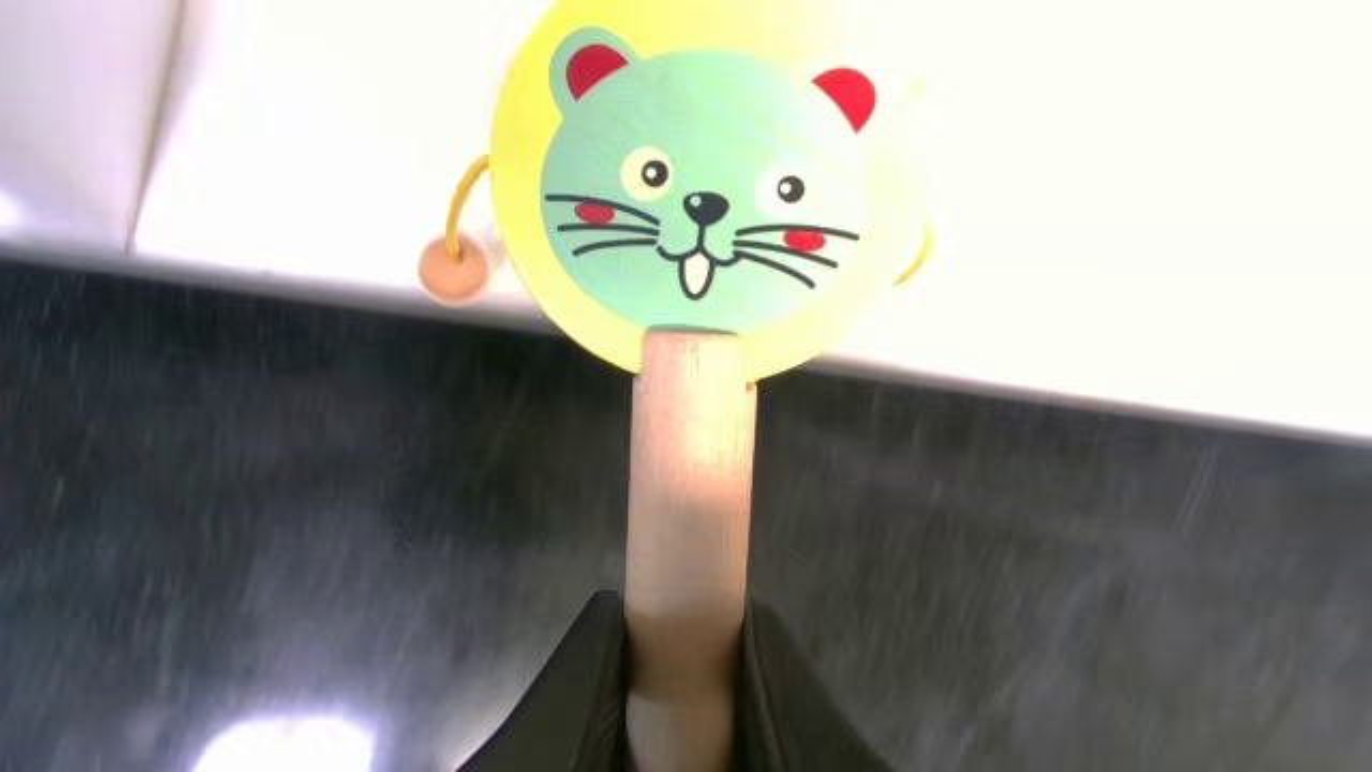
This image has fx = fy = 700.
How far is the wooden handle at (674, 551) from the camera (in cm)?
8.6
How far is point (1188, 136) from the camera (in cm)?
20.2
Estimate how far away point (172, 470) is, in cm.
18.7
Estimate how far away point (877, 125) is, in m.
0.080
